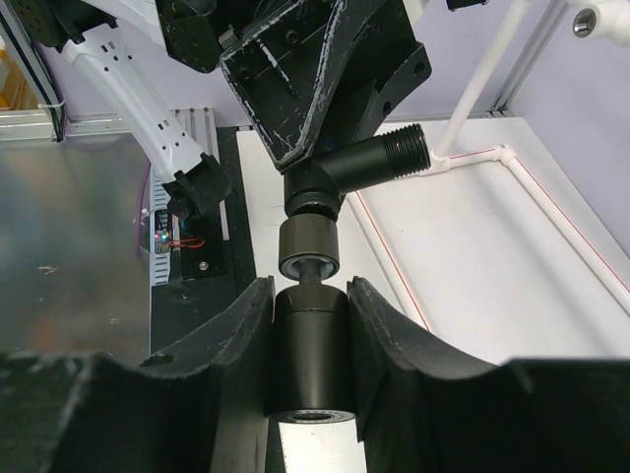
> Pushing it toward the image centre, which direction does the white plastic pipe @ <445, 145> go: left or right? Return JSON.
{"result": "left"}
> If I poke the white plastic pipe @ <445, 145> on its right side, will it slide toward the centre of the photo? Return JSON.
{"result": "yes"}
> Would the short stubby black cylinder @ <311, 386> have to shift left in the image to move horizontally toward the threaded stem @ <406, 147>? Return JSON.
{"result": "no"}
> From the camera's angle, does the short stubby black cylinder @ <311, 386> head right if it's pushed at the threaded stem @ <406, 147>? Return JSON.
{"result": "yes"}
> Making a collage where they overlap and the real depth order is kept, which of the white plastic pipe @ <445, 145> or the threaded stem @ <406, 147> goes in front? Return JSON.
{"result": "the threaded stem"}
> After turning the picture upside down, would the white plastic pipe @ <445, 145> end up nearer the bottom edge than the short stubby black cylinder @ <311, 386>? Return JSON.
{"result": "yes"}
